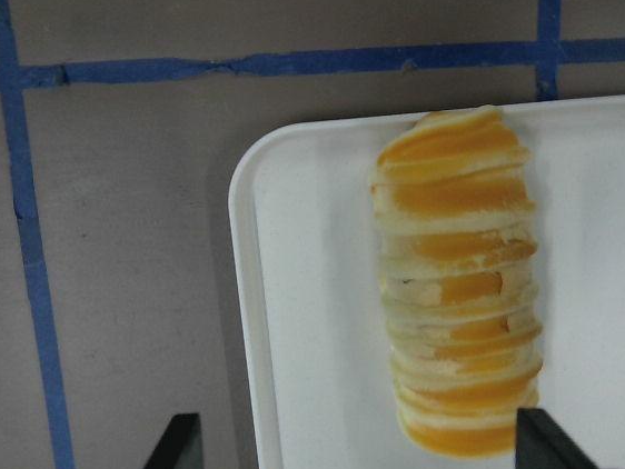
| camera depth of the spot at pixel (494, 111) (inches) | 8 |
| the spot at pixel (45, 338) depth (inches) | 10 |
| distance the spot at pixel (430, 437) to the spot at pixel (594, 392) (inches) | 4 |
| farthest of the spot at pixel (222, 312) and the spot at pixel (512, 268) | spot at pixel (222, 312) |
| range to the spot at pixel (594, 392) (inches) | 10 |
